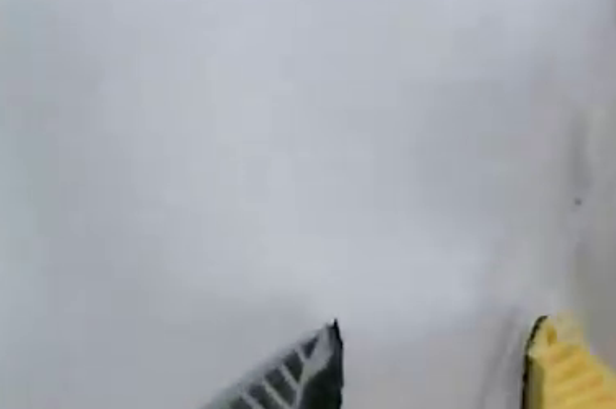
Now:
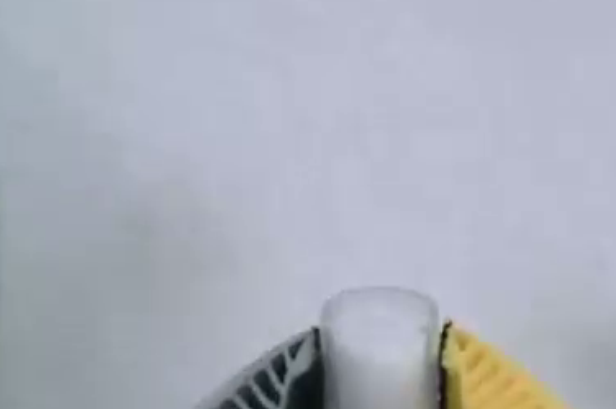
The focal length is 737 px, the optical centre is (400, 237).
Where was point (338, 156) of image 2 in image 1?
out of view
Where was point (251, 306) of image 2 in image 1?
out of view
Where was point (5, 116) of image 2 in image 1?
out of view
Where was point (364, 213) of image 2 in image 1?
out of view
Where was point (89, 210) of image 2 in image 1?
out of view
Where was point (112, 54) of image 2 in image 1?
out of view
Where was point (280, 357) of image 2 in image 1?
on the gripper
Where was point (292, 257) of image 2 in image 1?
out of view
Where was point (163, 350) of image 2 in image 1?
out of view
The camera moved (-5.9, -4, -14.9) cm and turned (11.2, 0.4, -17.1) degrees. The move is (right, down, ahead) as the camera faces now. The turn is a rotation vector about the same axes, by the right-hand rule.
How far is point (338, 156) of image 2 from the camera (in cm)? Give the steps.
Same point in image 1: out of view, so can't triangulate
Depth by eye ≈ 30.1 cm
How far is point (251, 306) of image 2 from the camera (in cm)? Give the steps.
Same point in image 1: out of view, so can't triangulate
Depth by eye ≈ 30.2 cm
